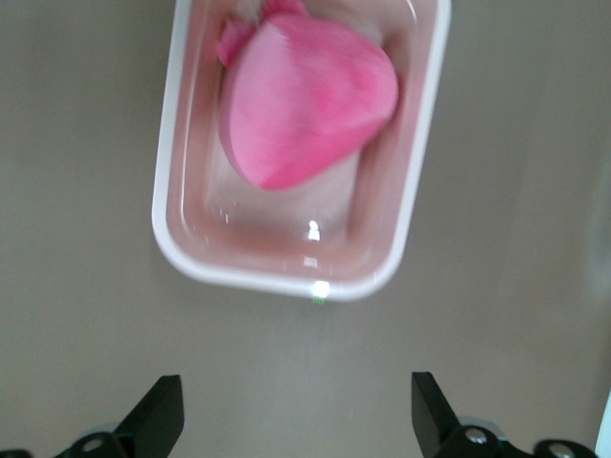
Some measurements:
In the pointing direction, the distance still to close between the jaws and the pink toy is 21 centimeters.
Centering the claw on the pink toy means moving it 0 centimeters to the right and 17 centimeters up.
